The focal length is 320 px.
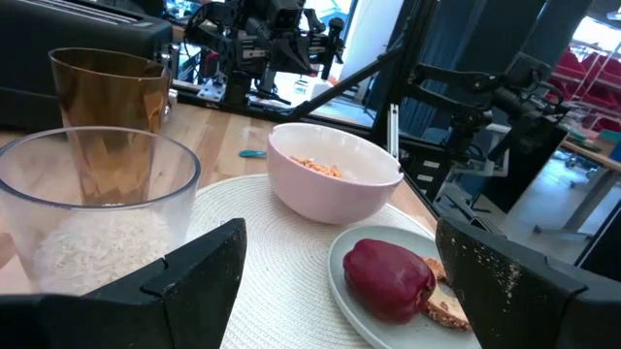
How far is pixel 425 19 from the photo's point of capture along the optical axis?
0.729 meters

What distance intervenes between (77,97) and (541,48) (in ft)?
10.995

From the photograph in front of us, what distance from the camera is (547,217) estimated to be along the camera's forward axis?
9.795 ft

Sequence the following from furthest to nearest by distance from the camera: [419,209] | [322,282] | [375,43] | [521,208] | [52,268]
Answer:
[375,43]
[521,208]
[419,209]
[322,282]
[52,268]

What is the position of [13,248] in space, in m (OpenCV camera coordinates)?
(-0.265, 0.063, 0.274)

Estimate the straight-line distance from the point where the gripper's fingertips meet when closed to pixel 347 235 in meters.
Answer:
0.283

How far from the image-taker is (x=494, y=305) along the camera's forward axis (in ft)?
0.255

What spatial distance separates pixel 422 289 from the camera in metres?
0.286

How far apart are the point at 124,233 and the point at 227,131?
0.530 meters

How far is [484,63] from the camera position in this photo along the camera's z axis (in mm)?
2947

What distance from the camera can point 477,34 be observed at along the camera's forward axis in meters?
3.001

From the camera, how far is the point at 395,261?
298 millimetres

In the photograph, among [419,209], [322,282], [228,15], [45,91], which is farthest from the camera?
[228,15]

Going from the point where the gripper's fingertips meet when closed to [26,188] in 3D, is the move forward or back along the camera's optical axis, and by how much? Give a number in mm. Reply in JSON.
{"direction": "forward", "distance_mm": 43}

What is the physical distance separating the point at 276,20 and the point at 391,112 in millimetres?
365

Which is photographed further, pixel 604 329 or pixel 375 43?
pixel 375 43

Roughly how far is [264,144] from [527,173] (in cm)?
295.9

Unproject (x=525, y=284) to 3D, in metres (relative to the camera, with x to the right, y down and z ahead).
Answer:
(0.046, 0.023, 0.067)

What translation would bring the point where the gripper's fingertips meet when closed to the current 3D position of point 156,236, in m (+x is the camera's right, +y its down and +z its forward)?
(-0.085, 0.009, 0.039)

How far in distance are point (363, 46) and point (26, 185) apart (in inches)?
216.35

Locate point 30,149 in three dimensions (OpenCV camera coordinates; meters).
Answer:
(-0.139, -0.014, 0.153)

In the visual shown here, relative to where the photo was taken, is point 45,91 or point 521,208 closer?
point 45,91

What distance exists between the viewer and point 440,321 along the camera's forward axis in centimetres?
31.3

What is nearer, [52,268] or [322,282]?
[52,268]

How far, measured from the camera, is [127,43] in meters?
0.406

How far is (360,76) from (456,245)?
2.376 ft

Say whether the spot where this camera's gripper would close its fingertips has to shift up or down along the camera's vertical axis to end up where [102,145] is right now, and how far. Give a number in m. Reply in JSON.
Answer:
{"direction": "up", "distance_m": 0.038}
